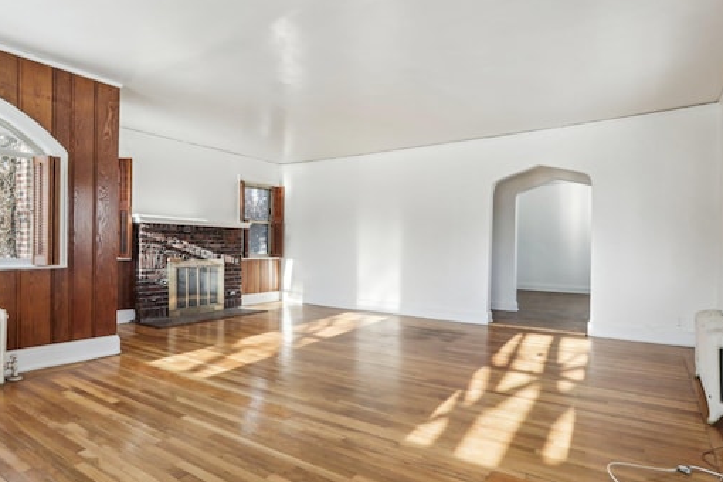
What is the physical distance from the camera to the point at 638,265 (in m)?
5.55

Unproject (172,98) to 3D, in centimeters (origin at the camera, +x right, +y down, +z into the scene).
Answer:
(-215, -161, 510)

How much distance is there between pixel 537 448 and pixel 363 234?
218 inches

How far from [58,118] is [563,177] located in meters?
6.98

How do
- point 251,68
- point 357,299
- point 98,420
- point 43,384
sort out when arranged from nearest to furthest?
point 98,420, point 43,384, point 251,68, point 357,299

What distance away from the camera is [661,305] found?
17.8ft

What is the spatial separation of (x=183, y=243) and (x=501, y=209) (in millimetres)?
5427

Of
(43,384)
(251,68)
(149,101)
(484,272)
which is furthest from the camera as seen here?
(484,272)

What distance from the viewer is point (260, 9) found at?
3155 millimetres

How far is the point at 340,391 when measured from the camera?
344 centimetres

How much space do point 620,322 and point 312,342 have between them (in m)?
3.78

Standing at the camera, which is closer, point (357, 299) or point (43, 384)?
point (43, 384)

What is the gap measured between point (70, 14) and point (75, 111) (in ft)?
3.86

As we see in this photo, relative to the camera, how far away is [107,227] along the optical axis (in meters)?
4.40

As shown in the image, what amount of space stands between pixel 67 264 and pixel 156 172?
9.83 ft

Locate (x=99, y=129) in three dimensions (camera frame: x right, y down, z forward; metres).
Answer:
(-2.57, -1.09, 4.38)

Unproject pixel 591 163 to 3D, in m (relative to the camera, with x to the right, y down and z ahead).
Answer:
(2.93, -0.98, 5.89)

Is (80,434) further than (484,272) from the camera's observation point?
No

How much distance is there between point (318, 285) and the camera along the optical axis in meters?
8.37

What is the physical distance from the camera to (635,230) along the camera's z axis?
18.3ft

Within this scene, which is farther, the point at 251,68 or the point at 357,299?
the point at 357,299

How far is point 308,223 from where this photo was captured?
8.54 metres

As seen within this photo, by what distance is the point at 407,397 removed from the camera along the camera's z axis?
3363 millimetres
